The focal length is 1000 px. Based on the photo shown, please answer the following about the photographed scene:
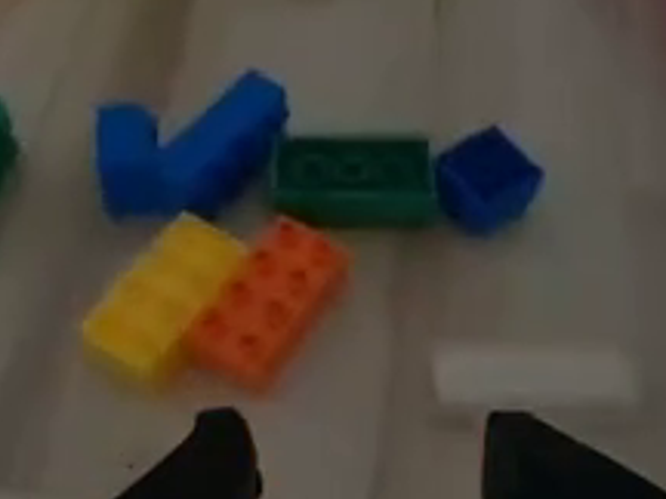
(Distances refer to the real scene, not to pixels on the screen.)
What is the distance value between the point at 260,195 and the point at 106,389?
0.347 feet

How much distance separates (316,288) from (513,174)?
0.097 m

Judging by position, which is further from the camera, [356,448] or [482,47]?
[482,47]

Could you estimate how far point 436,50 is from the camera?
0.474 m

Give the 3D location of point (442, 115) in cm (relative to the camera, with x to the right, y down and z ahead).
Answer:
(4.8, -5.9, 45.0)

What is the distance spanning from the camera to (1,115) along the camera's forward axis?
15.73 inches

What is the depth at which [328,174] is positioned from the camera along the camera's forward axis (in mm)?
406

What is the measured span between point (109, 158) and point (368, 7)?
0.169 metres

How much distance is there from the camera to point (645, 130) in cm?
45.1

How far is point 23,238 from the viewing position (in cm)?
39.7

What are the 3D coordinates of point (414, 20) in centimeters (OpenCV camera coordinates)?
(3.8, -11.0, 48.7)

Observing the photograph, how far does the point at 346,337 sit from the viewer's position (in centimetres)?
37.8

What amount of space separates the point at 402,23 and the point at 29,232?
205 millimetres

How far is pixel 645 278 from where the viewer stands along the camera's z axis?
40.2 cm

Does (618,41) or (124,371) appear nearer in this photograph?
(124,371)

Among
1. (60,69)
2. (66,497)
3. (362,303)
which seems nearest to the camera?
(66,497)

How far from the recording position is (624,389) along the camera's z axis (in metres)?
0.355

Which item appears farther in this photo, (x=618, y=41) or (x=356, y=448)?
(x=618, y=41)

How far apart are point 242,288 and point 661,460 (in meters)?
0.162

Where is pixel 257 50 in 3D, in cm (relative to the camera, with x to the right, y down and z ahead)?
(-3.6, -9.2, 46.8)

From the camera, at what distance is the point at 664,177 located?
0.435 metres

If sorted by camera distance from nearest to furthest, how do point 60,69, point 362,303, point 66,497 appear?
point 66,497, point 362,303, point 60,69

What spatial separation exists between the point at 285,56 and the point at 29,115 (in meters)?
0.119
